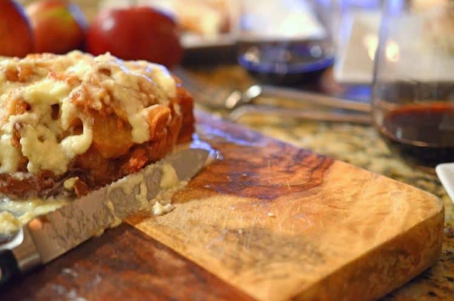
Farther one, the metal fork seen at <287, 95> or the spot at pixel <208, 65>?
=> The spot at pixel <208, 65>
is the red apple seen at <135, 36> closer than 200 cm to the camera
Write 1 for yes and 0 for no.
=> 1
Give the 3D distance separating the metal fork seen at <287, 95> and the red apple seen at <135, 36>. Roughly is fine.
=> 16 cm
Tell me how far into the scene the spot at pixel <95, 73> sits, measured from the camera. Roughly is fine.
=> 57 cm
What is the true 3D distance from the spot at pixel <208, 65> to the spot at pixel <95, 73>? Roughly is fine.
=> 34 cm
how far away is the spot at pixel <6, 76> from the camera in this shot
Roughly is fine.
=> 58 cm
